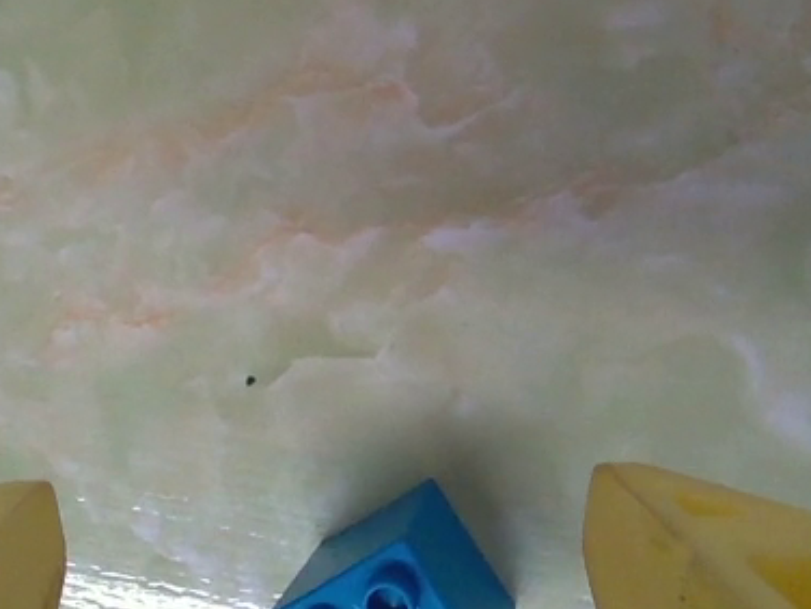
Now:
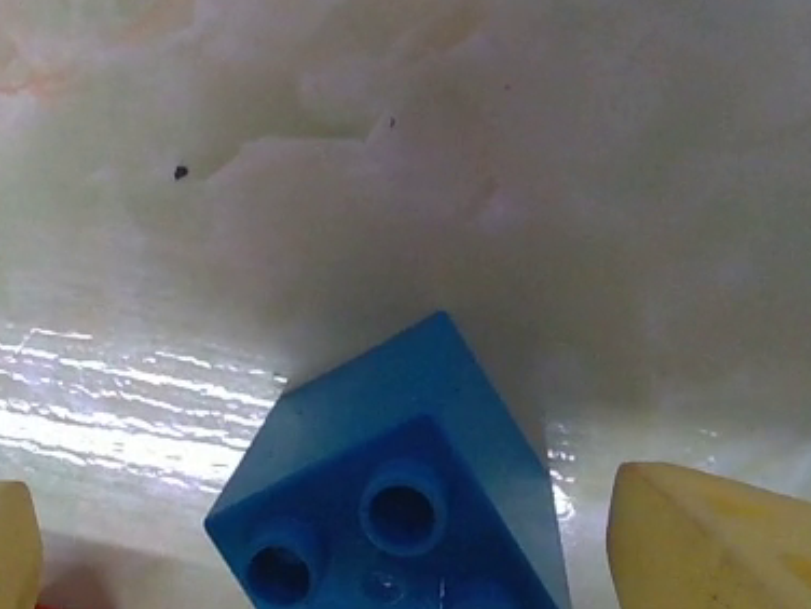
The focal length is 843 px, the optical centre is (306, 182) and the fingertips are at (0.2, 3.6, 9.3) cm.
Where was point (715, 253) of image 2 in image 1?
[615, 437]
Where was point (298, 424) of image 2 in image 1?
[328, 554]
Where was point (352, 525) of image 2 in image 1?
out of view
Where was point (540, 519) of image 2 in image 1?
out of view
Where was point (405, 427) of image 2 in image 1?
[397, 549]
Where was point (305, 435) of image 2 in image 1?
[332, 560]
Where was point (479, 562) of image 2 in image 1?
out of view
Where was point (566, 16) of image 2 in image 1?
[501, 276]
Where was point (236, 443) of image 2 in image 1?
[289, 577]
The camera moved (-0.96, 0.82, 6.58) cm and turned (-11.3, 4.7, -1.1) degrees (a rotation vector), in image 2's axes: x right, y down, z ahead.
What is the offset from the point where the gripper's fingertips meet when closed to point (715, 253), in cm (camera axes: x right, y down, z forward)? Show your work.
Same point in image 1: (615, 437)
Lens distortion: small
Without the rotation = (615, 437) rotated by (11.3, -4.7, 1.1) degrees = (525, 264)
Parallax in x = 525 - 715 = -190 px
Pixels from centre = 525 - 306 = 219 px
Depth = (focal length · move right - pixels from centre · move ahead) / parallax = (843 · (-0.96) - 219 · 6.58) / (-190) = (-809.28 - 1441.02) / (-190) = -2250.3 / (-190) = 11.8 cm
Right of the camera = (x - centre x) · depth / focal length = (715 - 306) · 11.8 / 843 = 5.7 cm
Down from the camera = (y - centre y) · depth / focal length = (253 - 182) · 11.8 / 843 = 1.0 cm
Offset = (right, down, depth) - fingertips = (5.7, 1.0, 11.8) - (0.2, 3.6, 9.3) = (5.5, -2.6, 2.5) cm
Would the fingertips close on that exact spot? no
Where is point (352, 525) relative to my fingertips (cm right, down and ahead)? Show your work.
Same point in image 1: out of view, so can't triangulate
Estimated depth ≈ 9.6 cm
Right of the camera = (x - centre x) · depth / focal length = (352 - 306) · 9.6 / 843 = 0.5 cm
Down from the camera = (y - centre y) · depth / focal length = (525 - 182) · 9.6 / 843 = 3.9 cm
Offset = (right, down, depth) - fingertips = (0.5, 3.9, 9.6) - (0.2, 3.6, 9.3) = (0.3, 0.3, 0.3) cm
Would the fingertips close on that exact spot? yes
